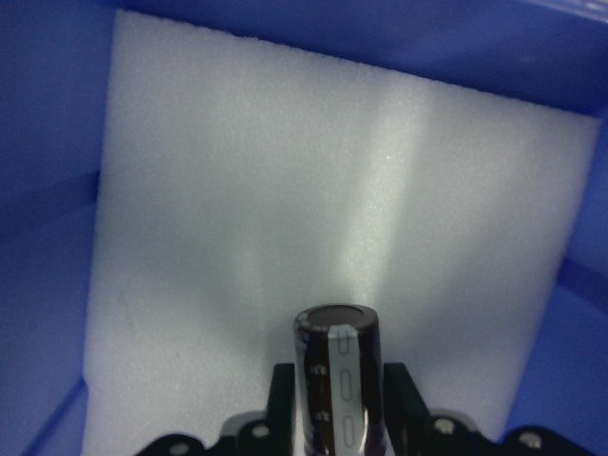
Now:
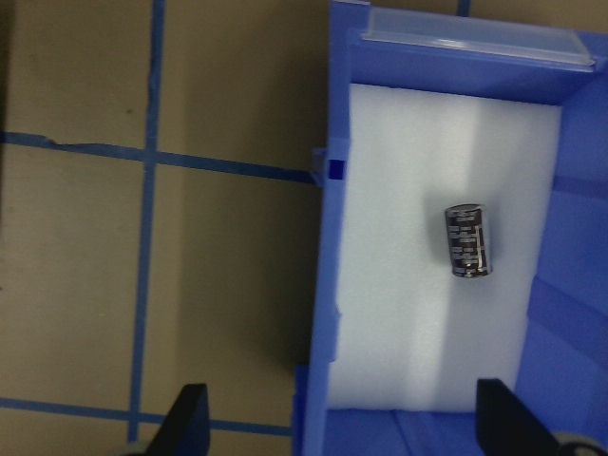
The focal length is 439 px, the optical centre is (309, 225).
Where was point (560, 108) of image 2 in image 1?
[598, 123]
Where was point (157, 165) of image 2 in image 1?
out of view
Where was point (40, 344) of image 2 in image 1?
out of view
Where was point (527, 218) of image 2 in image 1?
[501, 332]
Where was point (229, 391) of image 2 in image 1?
out of view
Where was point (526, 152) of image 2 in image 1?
[516, 205]
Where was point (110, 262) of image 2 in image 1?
out of view
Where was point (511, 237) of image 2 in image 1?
[465, 364]
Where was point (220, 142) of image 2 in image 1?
out of view
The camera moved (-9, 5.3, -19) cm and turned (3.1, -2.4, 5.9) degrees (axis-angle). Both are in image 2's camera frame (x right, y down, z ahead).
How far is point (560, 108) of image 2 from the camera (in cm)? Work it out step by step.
Match in image 1: (598, 123)
Lens distortion: small
Without the rotation = (598, 123) rotated by (-3.1, 2.4, -5.9) degrees = (610, 115)
Shift in x = 610 − 560 = 50 px
Pixels from centre = 610 − 309 = 301 px
Depth = (focal length × move right − pixels from centre × move ahead) / shift = (439 × (-9) − 301 × (-19)) / 50 = (-3951 − (-5719)) / 50 = 1768 / 50 = 35.4 cm
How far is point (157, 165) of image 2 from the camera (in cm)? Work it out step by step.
Match in image 1: out of view, so can't triangulate
Depth ≈ 35.8 cm
